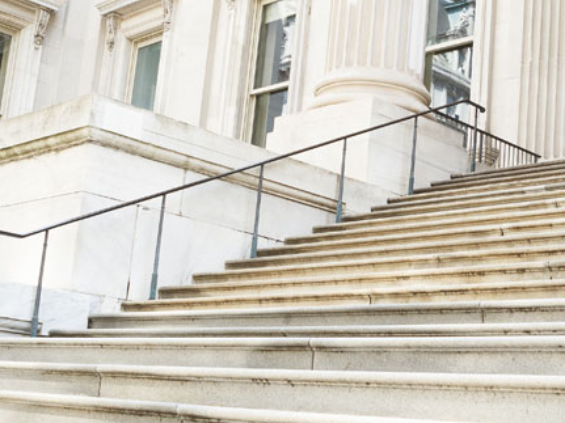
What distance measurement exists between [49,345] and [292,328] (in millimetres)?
1719

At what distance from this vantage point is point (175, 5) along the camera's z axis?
1966cm

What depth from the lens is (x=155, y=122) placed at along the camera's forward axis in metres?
9.56

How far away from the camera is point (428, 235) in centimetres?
866

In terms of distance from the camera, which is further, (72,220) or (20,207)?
(20,207)

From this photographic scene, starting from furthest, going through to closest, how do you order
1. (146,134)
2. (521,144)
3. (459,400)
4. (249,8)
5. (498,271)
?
(249,8), (521,144), (146,134), (498,271), (459,400)

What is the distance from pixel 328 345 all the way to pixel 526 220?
317 centimetres

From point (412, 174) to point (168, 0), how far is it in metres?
9.16

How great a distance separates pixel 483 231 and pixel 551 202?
69 centimetres

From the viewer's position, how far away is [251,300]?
816 centimetres

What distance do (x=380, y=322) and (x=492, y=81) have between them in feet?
29.1

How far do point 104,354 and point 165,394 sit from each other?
1371mm

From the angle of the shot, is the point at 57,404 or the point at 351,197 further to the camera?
the point at 351,197

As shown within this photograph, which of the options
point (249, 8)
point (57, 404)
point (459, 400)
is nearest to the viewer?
point (459, 400)

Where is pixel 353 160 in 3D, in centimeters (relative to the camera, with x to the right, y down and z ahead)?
(74, -53, 1157)

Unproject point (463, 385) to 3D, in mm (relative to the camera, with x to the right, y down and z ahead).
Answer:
(720, 692, 4413)

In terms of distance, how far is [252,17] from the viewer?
18.3 m

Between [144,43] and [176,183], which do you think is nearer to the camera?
[176,183]

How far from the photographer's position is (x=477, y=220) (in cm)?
875

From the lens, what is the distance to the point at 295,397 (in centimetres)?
504

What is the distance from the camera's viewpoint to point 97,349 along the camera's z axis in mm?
7081

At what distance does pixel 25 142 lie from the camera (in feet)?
32.2

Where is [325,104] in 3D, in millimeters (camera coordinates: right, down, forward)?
(485, -1195, 12337)
